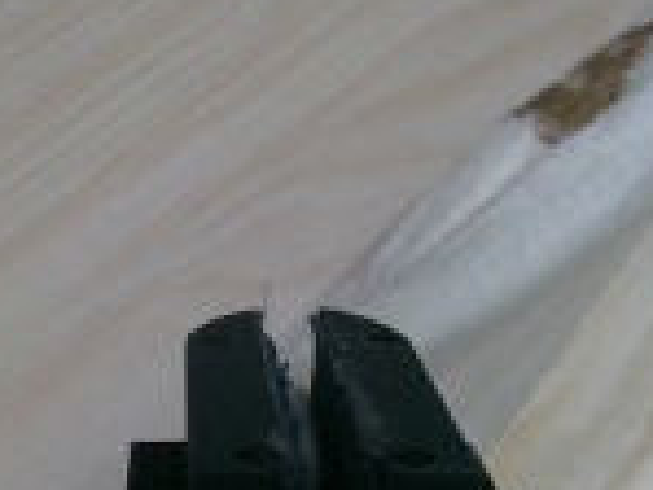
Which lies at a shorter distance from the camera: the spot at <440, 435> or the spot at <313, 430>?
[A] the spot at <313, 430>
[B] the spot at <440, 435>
B

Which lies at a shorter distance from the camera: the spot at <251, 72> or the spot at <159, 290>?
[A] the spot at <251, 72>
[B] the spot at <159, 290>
B

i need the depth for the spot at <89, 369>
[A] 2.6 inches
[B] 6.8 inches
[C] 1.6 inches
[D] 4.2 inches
B

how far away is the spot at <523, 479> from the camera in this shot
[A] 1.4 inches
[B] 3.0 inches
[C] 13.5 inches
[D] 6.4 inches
D

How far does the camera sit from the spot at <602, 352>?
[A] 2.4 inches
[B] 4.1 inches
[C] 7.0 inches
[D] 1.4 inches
C

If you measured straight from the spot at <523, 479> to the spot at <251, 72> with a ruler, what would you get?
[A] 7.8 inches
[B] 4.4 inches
B

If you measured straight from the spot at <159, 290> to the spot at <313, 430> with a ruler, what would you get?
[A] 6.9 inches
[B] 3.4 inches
B

